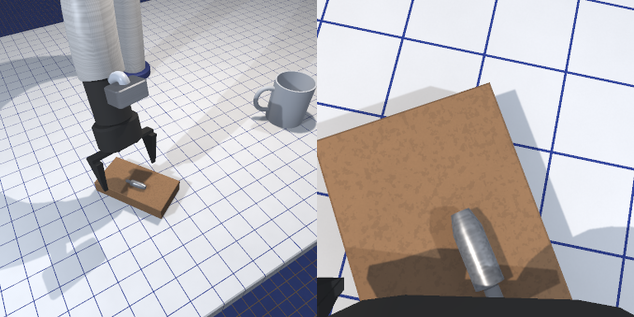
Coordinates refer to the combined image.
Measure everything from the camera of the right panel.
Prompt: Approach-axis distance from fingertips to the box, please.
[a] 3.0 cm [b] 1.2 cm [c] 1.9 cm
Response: [a]

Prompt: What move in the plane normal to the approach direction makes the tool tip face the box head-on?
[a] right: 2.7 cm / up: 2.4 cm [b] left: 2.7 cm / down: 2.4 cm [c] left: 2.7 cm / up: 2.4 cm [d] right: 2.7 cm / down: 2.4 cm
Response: [c]

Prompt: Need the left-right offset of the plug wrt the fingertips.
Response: Left: 0.5 cm.

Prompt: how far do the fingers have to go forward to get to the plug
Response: 1.5 cm.

